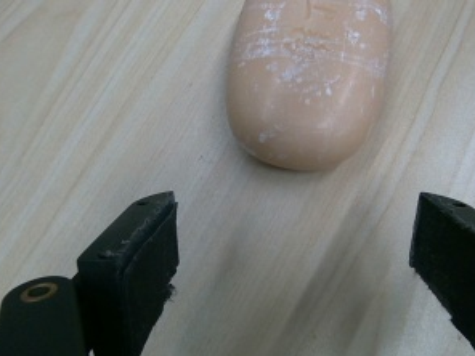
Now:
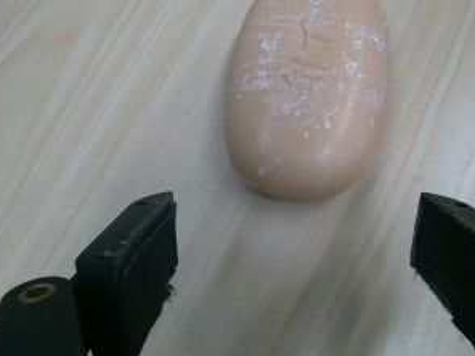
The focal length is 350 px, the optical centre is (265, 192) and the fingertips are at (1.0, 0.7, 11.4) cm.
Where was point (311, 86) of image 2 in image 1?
[313, 54]
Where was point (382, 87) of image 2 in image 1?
[384, 58]
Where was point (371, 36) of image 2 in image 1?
[374, 7]
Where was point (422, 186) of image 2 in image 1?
[422, 161]
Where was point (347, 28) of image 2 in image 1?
out of view
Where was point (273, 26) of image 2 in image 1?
out of view
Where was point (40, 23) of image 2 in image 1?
out of view
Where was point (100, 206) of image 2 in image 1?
[101, 174]
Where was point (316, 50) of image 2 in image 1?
[319, 20]
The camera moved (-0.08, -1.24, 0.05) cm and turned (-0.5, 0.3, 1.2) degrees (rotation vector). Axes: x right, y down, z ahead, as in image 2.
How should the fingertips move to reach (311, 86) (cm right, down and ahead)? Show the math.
Same point in image 1: (313, 54)
Lens distortion: small
With the camera's turn undone = (313, 54) rotated by (0.5, -0.3, -1.2) degrees = (308, 50)
Parallax in y = 50 − 86 = -36 px
Pixels from centre = 50 − 192 = -142 px
Depth = (focal length × move down − pixels from centre × move ahead) ÷ parallax = (350 × (-1.24) − (-142) × 0.05) ÷ (-36) = (-434 − (-7.1)) ÷ (-36) = -426.9 ÷ (-36) = 11.9 cm
Right of the camera = (x − centre x) × depth ÷ focal length = (311 − 265) × 11.9 ÷ 350 = 1.6 cm
Down from the camera = (y − centre y) × depth ÷ focal length = (86 − 192) × 11.9 ÷ 350 = -3.6 cm
Offset = (right, down, depth) − fingertips = (1.6, -3.6, 11.9) − (1.0, 0.7, 11.4) = (0.6, -4.3, 0.5) cm
Between the fingers? no
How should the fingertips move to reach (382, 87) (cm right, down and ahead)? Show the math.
Same point in image 1: (384, 58)
Lens distortion: small
With the camera's turn undone = (384, 58) rotated by (0.5, -0.3, -1.2) degrees = (379, 52)
Parallax in y = 52 − 87 = -35 px
Pixels from centre = 52 − 192 = -140 px
Depth = (focal length × move down − pixels from centre × move ahead) ÷ parallax = (350 × (-1.24) − (-140) × 0.05) ÷ (-35) = (-434 − (-7)) ÷ (-35) = -427 ÷ (-35) = 12.2 cm
Right of the camera = (x − centre x) × depth ÷ focal length = (382 − 265) × 12.2 ÷ 350 = 4.1 cm
Down from the camera = (y − centre y) × depth ÷ focal length = (87 − 192) × 12.2 ÷ 350 = -3.7 cm
Offset = (right, down, depth) − fingertips = (4.1, -3.7, 12.2) − (1.0, 0.7, 11.4) = (3.1, -4.4, 0.8) cm
Between the fingers? no
